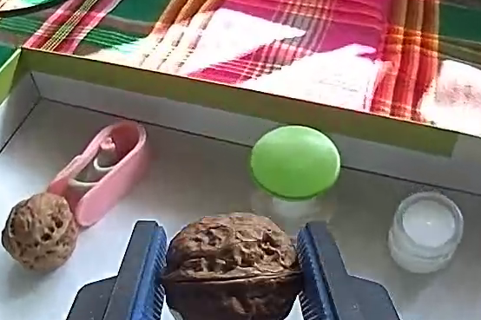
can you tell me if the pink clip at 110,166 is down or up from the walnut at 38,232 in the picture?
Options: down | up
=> up
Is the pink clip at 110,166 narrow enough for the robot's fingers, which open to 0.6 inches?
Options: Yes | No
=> No
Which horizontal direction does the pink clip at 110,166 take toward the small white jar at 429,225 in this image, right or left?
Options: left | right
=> right
